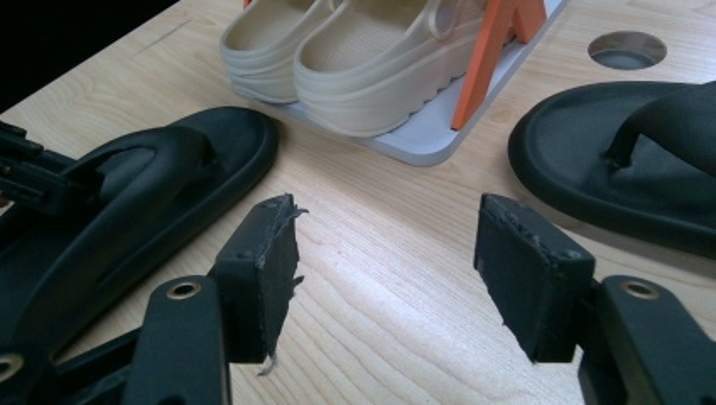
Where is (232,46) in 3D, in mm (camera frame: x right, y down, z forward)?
(-101, -126, 295)

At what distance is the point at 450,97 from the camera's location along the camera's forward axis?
27.1 centimetres

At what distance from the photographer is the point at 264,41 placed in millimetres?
316

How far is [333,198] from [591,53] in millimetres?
236

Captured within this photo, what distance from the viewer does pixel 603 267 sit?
7.40 inches

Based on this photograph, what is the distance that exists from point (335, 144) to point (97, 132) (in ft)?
0.862

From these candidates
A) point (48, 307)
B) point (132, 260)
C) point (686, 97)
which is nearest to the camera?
point (686, 97)

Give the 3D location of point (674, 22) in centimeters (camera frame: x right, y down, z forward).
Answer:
(24.5, -13.9, 28.2)

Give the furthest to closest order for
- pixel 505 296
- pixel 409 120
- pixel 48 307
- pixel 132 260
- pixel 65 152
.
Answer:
pixel 65 152 → pixel 409 120 → pixel 132 260 → pixel 48 307 → pixel 505 296

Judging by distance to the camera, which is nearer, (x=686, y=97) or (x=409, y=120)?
(x=686, y=97)

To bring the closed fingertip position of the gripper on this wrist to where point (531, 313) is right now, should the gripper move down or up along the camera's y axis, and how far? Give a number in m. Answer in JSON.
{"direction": "down", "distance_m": 0.017}

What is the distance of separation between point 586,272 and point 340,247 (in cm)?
17.0

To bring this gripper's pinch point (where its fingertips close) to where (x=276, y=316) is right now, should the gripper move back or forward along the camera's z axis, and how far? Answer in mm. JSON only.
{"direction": "back", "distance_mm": 33}

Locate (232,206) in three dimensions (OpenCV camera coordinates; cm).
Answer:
(-9.2, 0.3, 27.0)

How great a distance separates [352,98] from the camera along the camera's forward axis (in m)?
0.235

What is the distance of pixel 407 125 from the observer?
26.3 cm

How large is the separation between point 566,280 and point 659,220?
0.496ft

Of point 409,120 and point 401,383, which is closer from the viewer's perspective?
point 401,383

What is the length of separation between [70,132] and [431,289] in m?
0.405

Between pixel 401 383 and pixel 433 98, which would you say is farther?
pixel 433 98

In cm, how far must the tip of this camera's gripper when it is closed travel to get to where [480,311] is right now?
10.6

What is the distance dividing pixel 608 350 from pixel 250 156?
0.802ft

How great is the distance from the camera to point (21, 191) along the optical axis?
0.220 m

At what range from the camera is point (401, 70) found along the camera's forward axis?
237mm

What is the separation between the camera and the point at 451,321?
18.9 centimetres

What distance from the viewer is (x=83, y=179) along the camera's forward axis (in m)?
0.244

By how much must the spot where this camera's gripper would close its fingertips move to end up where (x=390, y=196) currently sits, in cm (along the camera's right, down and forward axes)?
(1.4, -1.0, 13.1)
